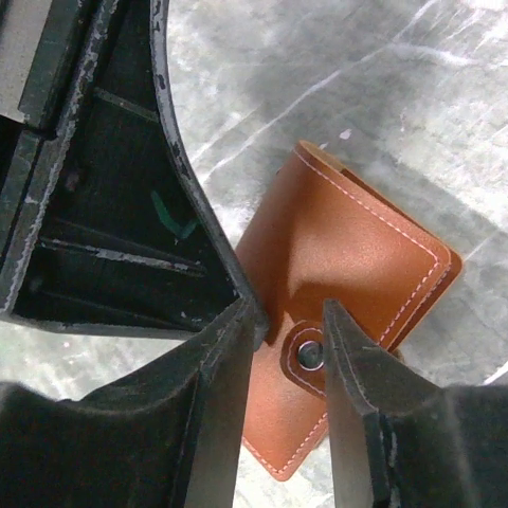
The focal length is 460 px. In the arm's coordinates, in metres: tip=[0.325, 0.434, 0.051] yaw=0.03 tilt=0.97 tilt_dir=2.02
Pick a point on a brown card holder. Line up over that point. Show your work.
Brown card holder: pixel (331, 243)
Spot straight below the gripper: (302, 306)
Offset right in the image ≈ 0.012 m
Offset up in the image ≈ 0.022 m
Image right, in the arm's axes = (cos(yaw), sin(yaw)) = (cos(0.03), sin(0.03)) = (1.000, 0.030)
Image up, in the arm's axes = (-sin(yaw), cos(yaw)) = (-0.030, 1.000)
Move = offset right × image right + offset up × image up = 0.012 × (1.000, 0.030) + 0.022 × (-0.030, 1.000) = (0.011, 0.022) m
New position = tip + move = (0.325, 0.434) + (0.011, 0.022) = (0.336, 0.456) m
Length of the move = √(0.011² + 0.022²) = 0.025 m
Lined up before moving (within 0.02 m)? 0.025 ≥ 0.02, so no
